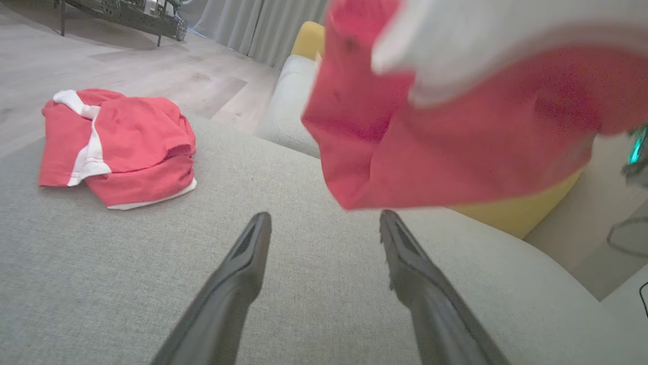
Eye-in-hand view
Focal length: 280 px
<question>Quick one: depth of the spot at pixel (237, 184)?
Options: 20.6 in | 13.7 in | 9.1 in</question>
<answer>13.7 in</answer>
<question>How far away from the viewer does the spot at pixel (351, 312) sit?
Options: 1.1 in | 10.4 in | 2.3 in | 4.9 in</question>
<answer>10.4 in</answer>
<question>Would the spot at pixel (185, 80) be more than 30 in from the camera in this shot?
Options: No | Yes</question>
<answer>Yes</answer>
<question>Which is nearer to the camera, would you say: the spot at pixel (13, 181) or the spot at pixel (232, 1)?
Options: the spot at pixel (13, 181) | the spot at pixel (232, 1)</question>
<answer>the spot at pixel (13, 181)</answer>
